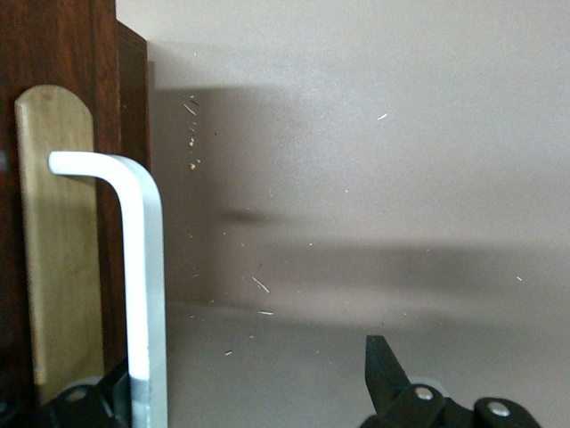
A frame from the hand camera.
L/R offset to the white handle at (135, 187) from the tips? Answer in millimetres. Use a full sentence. To line the gripper up with the white handle at (135, 187), it needs to move 37 millimetres to the left.
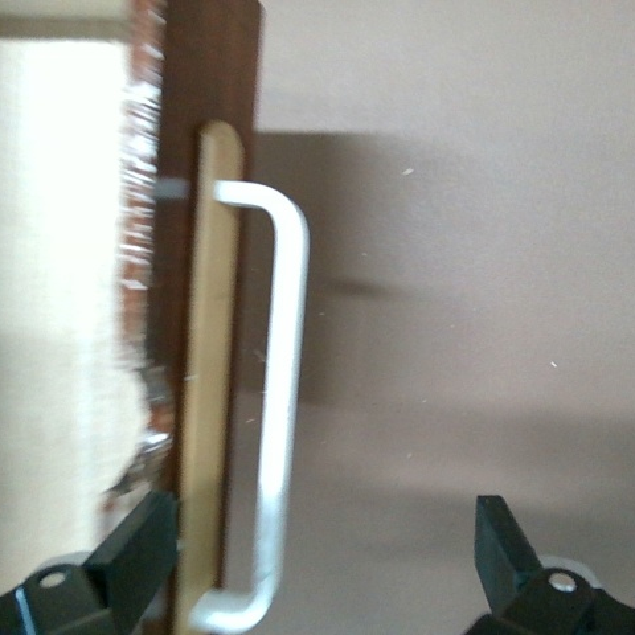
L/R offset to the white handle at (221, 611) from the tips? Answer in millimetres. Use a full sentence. To line the gripper up with the white handle at (221, 611), it needs to move 36 millimetres to the left.
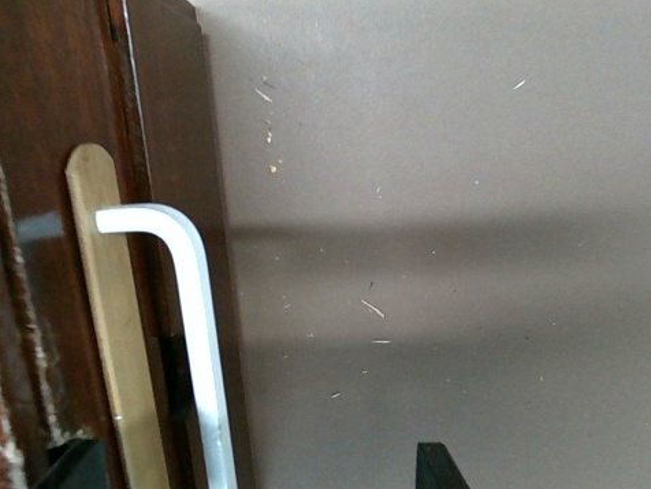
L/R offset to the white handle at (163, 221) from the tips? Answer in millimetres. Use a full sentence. To line the gripper up with the white handle at (163, 221), it needs to move 28 millimetres to the left.
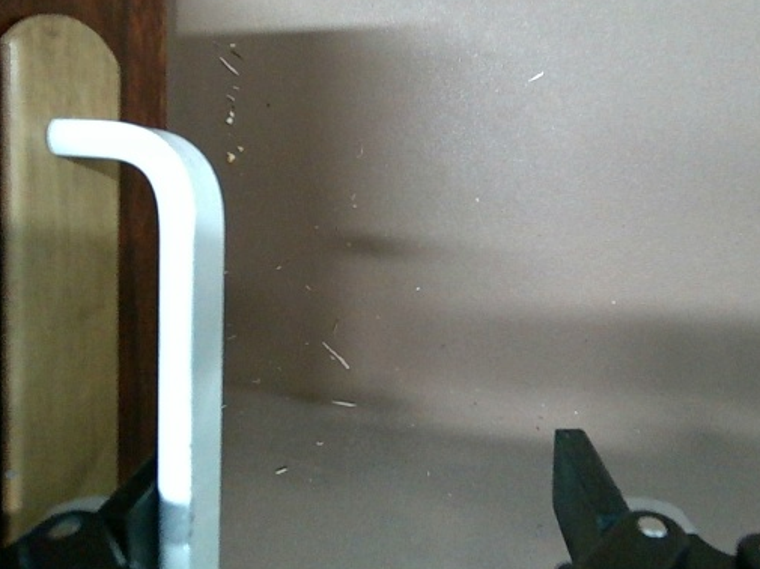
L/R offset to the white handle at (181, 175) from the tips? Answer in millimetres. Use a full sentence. To line the gripper up with the white handle at (181, 175), it needs to move 35 millimetres to the left.
